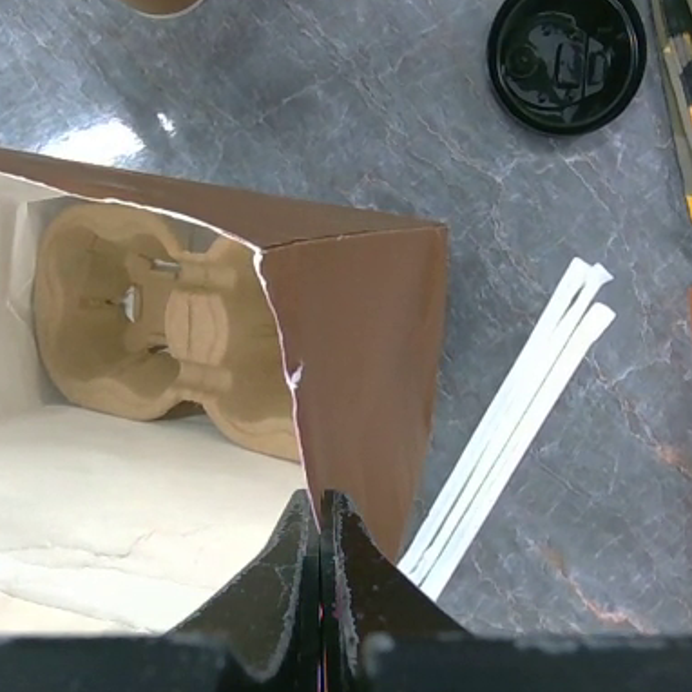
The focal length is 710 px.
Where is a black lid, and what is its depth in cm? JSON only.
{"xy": [566, 40], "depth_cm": 40.8}
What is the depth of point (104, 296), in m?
0.364
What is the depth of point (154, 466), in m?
0.316
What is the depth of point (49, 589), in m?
0.231
